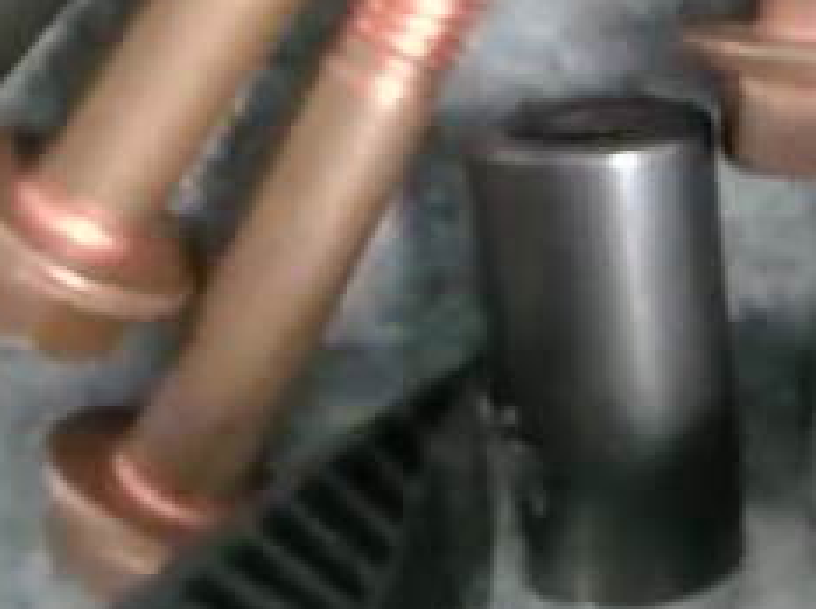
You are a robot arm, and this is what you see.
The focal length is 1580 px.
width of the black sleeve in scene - 1.8 cm
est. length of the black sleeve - 3.9 cm
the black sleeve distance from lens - 11.6 cm
